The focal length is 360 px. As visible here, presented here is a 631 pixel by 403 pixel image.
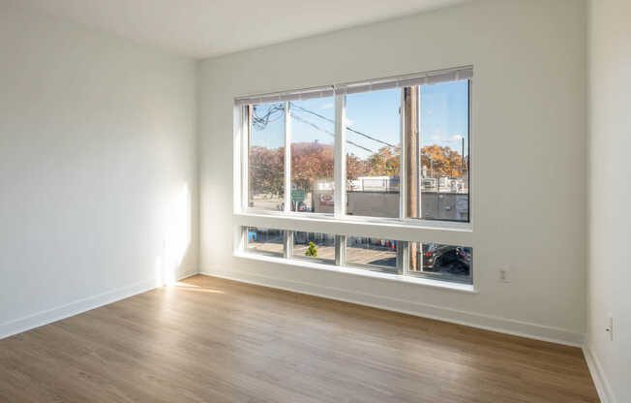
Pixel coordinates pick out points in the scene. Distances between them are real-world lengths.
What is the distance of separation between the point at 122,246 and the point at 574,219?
397 cm

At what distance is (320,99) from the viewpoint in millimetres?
3738

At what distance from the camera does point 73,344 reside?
2641mm

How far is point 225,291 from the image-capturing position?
12.6ft

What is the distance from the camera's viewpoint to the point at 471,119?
2965 mm

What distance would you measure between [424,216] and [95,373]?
2734 mm

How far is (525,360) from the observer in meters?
2.40

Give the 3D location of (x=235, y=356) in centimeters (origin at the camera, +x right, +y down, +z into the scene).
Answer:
(-55, 106, 247)

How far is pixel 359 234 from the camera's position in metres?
3.47

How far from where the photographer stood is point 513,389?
2.08m

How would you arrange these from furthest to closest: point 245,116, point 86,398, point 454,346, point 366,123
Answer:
point 245,116 > point 366,123 > point 454,346 > point 86,398

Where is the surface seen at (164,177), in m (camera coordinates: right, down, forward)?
(-1.70, -0.27, 4.04)

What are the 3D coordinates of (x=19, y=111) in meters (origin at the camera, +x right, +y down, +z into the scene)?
(-2.32, -0.70, 2.82)

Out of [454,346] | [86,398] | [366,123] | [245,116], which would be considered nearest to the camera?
[86,398]

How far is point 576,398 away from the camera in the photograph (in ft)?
6.55

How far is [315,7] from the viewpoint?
2.96 m

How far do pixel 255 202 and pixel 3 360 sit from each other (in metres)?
2.54

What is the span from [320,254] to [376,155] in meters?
1.19

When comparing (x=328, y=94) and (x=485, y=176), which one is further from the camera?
(x=328, y=94)

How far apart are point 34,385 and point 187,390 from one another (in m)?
0.93

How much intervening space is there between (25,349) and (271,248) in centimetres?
228

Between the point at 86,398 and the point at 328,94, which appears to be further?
the point at 328,94

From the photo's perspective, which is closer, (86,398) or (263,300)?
(86,398)
